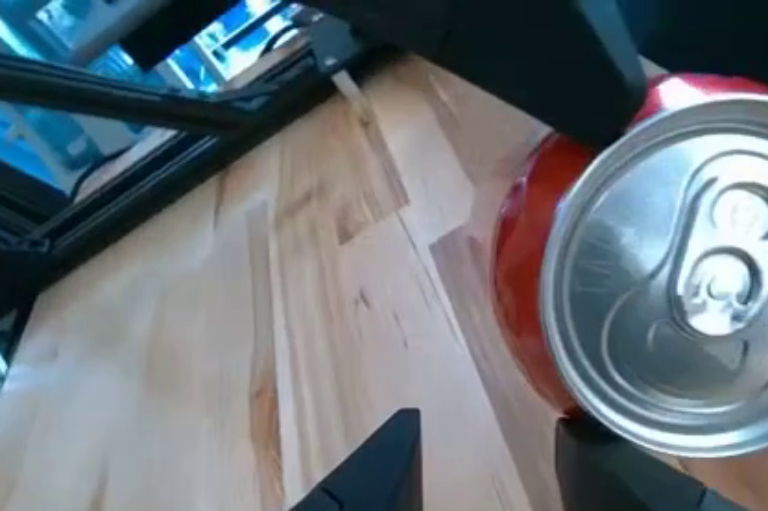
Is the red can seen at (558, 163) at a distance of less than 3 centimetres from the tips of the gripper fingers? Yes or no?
No.
